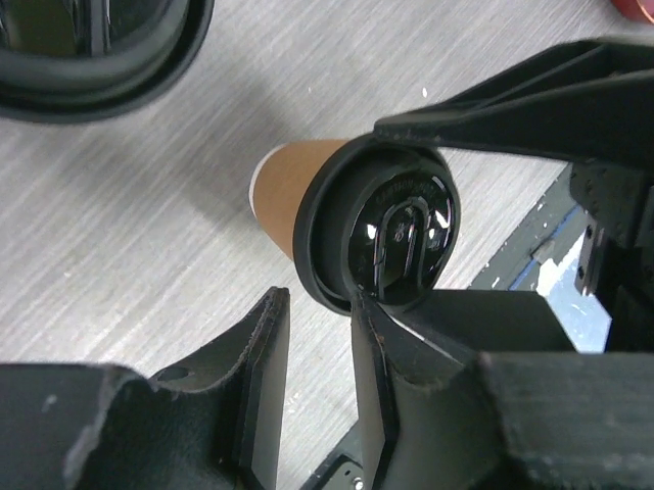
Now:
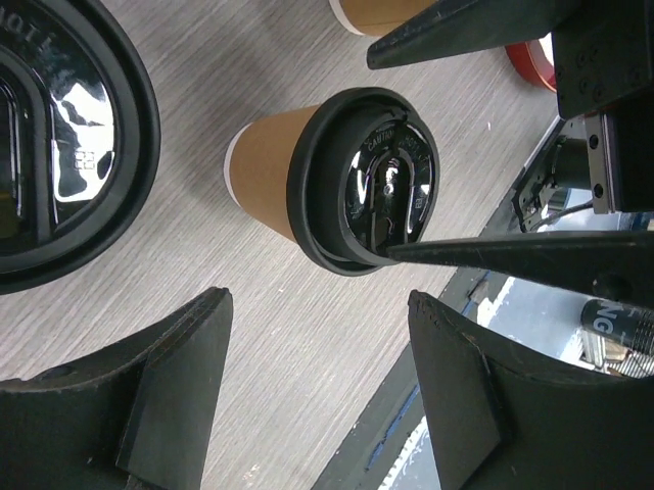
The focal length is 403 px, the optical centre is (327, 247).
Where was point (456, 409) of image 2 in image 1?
on the gripper
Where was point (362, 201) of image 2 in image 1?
moved
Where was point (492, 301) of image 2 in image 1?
[556, 264]
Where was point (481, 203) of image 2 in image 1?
hidden
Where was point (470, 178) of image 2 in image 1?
hidden
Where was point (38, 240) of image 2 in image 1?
[91, 52]
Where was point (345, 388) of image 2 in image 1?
hidden
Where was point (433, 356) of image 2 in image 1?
on the gripper
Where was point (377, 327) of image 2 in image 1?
hidden
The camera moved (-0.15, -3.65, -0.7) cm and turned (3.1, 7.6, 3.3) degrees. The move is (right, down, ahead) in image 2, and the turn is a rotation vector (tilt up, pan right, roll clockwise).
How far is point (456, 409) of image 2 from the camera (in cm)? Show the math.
Match in image 1: it moves with the camera, so can't triangulate
Estimated depth ≈ 9.6 cm
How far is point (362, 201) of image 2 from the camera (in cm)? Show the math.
Match in image 1: it moved, so can't triangulate
Estimated depth ≈ 17.1 cm
